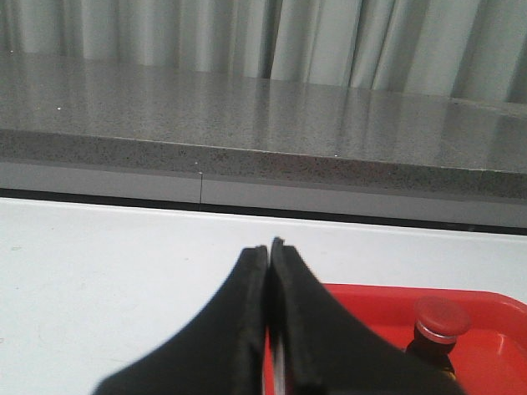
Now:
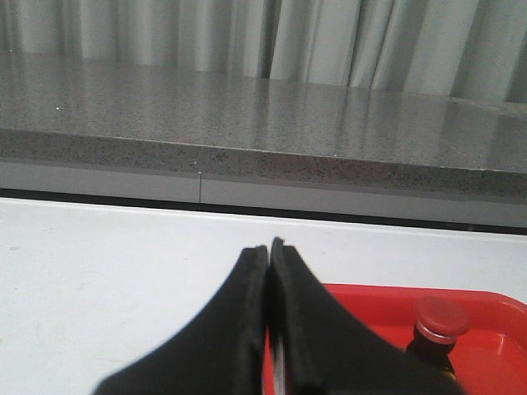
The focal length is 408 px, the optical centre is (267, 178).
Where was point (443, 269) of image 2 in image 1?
[443, 269]
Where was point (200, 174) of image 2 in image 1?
[200, 174]
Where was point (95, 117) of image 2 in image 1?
[96, 117]
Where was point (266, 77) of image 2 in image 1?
[267, 77]
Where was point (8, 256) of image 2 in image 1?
[10, 256]
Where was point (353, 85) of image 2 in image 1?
[354, 86]
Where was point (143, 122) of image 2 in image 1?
[144, 122]
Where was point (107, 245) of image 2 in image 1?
[108, 245]
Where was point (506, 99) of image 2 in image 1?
[506, 100]
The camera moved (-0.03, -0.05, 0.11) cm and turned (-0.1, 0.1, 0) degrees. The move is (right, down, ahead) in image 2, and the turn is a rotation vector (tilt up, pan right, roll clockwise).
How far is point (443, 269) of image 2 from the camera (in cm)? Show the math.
Same point in image 1: (443, 269)
Lens distortion: small
Corrected for the turn = (443, 269) rotated by (0.1, -0.1, 0) degrees = (442, 268)
Parallax in x = 442 - 443 = -1 px, too small to triangulate
Estimated depth: about 49.4 cm
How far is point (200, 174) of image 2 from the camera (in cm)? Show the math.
Same point in image 1: (200, 174)
Lens distortion: small
Corrected for the turn = (200, 174) rotated by (0.1, -0.1, 0) degrees = (199, 173)
Parallax in x = 199 - 200 = -1 px, too small to triangulate
Estimated depth: about 55.1 cm
